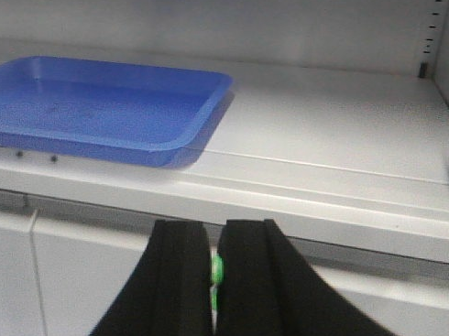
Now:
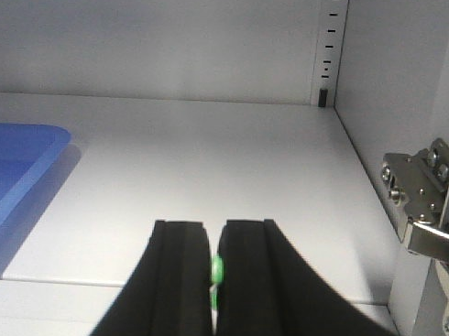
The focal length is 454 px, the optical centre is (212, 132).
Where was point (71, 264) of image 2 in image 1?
[245, 147]
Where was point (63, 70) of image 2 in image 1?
[211, 40]
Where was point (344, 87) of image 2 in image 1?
[443, 60]
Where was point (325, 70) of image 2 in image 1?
[427, 46]
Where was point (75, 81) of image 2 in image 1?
[219, 49]
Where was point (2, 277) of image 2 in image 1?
[204, 150]
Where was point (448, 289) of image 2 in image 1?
out of view
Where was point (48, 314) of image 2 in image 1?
[239, 167]
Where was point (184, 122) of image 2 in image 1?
[306, 81]
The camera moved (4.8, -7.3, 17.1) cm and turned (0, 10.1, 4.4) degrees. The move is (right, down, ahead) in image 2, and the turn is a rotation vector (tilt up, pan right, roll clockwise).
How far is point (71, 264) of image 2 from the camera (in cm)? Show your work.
Same point in image 1: (245, 147)
Lens distortion: small
With the camera's turn undone = (245, 147) rotated by (0, -10.1, -4.4) degrees = (166, 148)
Disparity in y = 148 − 264 = -116 px
Pixels from centre = 148 − 132 = 16 px
Depth = (focal length × move down − pixels from centre × move ahead) / disparity = (454 × (-7.3) − 16 × 17.1) / (-116) = (-3314.2 − 273.6) / (-116) = -3587.8 / (-116) = 30.9 cm
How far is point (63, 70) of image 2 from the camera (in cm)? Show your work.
Same point in image 1: (211, 40)
Lens distortion: small
With the camera's turn undone = (211, 40) rotated by (0, -10.1, -4.4) degrees = (123, 42)
Disparity in x = 123 − 63 = 60 px
Pixels from centre = 123 − 212 = -89 px
Depth = (focal length × move right − pixels from centre × move ahead) / disparity = (454 × 4.8 − (-89) × 17.1) / 60 = (2179.2 − (-1521.9)) / 60 = 3701.1 / 60 = 61.7 cm
